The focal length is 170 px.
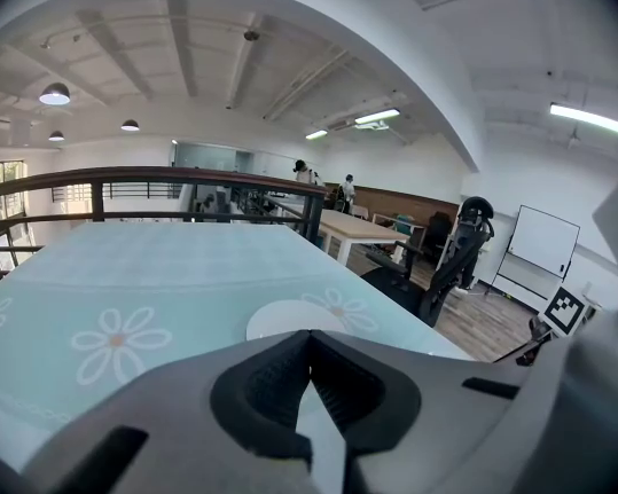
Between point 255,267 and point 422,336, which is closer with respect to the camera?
point 422,336

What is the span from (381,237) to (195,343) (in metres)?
1.30

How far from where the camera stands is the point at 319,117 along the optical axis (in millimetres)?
4776

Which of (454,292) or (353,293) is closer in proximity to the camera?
(353,293)

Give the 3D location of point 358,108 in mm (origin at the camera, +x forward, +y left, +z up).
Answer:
(3578, -1256, 3497)

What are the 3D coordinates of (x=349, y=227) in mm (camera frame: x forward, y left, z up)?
(1310, -310, 151)

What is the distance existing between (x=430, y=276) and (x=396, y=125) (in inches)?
148.25

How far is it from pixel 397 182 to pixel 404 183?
211 millimetres

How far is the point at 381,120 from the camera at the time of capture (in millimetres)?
3169

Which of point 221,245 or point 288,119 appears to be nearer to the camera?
point 221,245

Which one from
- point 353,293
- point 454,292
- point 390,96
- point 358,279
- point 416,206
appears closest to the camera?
point 353,293

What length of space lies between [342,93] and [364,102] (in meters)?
0.58

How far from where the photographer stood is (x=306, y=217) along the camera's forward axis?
1.21 metres

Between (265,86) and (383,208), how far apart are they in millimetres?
4588

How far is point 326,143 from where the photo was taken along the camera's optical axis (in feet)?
19.04

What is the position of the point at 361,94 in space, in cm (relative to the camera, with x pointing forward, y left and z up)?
(312.4, -123.2, 351.8)

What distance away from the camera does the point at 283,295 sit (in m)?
0.35

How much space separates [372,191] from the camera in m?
4.84

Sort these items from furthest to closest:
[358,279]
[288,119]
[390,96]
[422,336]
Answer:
[288,119], [390,96], [358,279], [422,336]

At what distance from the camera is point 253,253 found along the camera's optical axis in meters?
0.51

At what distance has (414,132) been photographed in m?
3.58

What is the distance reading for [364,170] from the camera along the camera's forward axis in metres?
5.01

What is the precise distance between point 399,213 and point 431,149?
1786 millimetres
